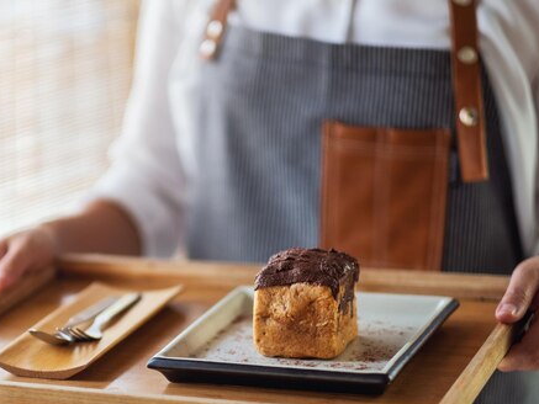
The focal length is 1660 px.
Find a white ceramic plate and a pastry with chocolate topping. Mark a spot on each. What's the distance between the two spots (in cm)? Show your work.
White ceramic plate: at (338, 373), depth ≈ 110.6 cm
Pastry with chocolate topping: at (306, 304), depth ≈ 116.7 cm
Offset in the image plane ≈ 4.7 cm
Depth offset = 116.7 - 110.6 = 6.1 cm
Total distance = sqrt(offset in the image plane^2 + depth offset^2) = sqrt(4.7^2 + 6.1^2) = 7.7 cm
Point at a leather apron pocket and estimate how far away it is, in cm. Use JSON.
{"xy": [385, 193], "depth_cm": 142.6}
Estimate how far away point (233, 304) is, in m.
1.28
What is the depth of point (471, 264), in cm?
143.2
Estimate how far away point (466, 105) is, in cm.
138.3
